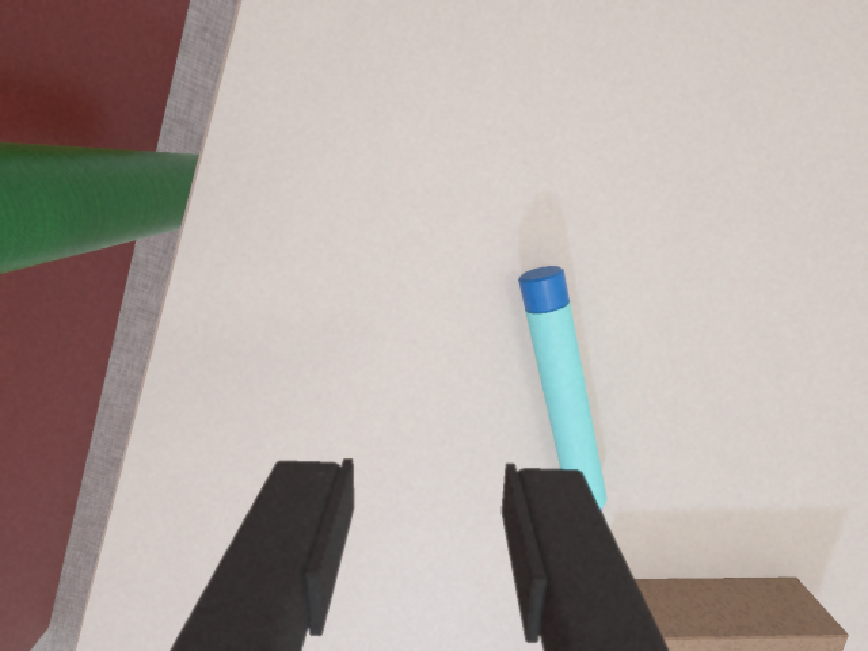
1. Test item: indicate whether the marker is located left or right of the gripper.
Right, that's it.
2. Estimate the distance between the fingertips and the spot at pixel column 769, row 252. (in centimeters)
Approximately 19 centimeters.
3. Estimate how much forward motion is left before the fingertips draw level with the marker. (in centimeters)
About 10 centimeters, forward only.
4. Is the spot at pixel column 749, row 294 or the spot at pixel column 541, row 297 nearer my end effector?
The answer is the spot at pixel column 541, row 297.
